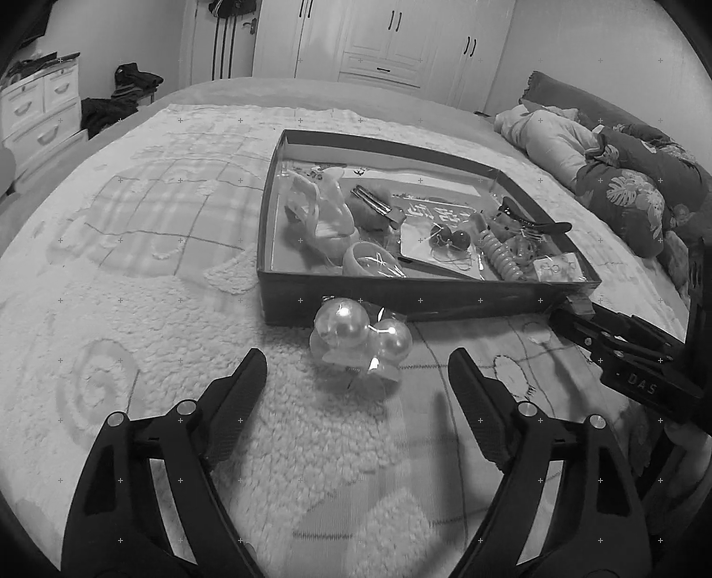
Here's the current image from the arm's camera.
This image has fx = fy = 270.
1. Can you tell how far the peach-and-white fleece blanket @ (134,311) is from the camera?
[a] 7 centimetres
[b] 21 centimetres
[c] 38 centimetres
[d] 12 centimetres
d
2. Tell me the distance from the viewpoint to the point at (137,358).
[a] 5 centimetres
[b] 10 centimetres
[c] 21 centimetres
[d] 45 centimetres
b
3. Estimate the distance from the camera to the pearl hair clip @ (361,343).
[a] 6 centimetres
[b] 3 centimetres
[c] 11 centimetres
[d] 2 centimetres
c
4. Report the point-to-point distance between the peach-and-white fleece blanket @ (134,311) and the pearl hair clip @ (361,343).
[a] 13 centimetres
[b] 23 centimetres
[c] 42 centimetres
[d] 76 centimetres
a
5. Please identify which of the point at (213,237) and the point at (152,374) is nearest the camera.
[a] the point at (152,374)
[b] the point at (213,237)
a
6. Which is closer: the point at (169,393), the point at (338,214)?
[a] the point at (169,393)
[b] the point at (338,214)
a
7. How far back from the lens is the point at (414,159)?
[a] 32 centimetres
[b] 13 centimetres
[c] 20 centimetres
a
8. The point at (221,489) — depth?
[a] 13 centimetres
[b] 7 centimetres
b
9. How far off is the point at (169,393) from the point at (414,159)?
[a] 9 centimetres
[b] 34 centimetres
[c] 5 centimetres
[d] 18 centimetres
b
